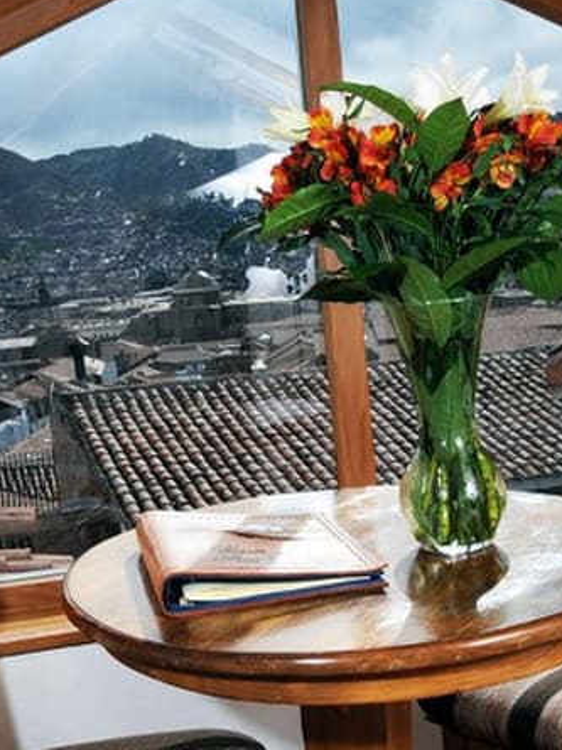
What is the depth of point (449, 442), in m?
1.82
